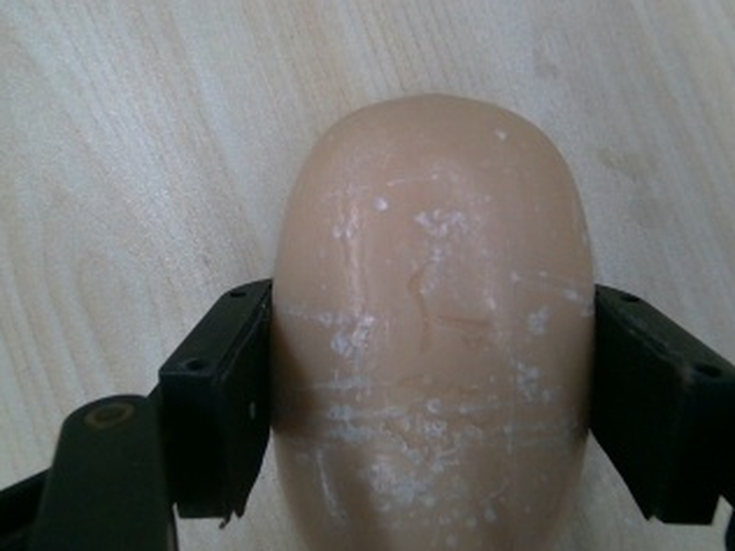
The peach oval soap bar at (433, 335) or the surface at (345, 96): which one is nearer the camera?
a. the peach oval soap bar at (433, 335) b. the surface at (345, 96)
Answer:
a
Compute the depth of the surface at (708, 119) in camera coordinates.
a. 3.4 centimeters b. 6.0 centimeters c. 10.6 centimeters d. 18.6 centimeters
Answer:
c
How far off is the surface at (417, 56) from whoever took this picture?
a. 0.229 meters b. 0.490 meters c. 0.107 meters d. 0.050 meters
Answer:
c
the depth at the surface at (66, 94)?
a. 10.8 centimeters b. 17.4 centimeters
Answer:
a
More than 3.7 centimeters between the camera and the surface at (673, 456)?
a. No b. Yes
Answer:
b
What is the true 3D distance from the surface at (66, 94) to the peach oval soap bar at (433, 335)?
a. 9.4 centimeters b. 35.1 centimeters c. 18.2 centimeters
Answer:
a
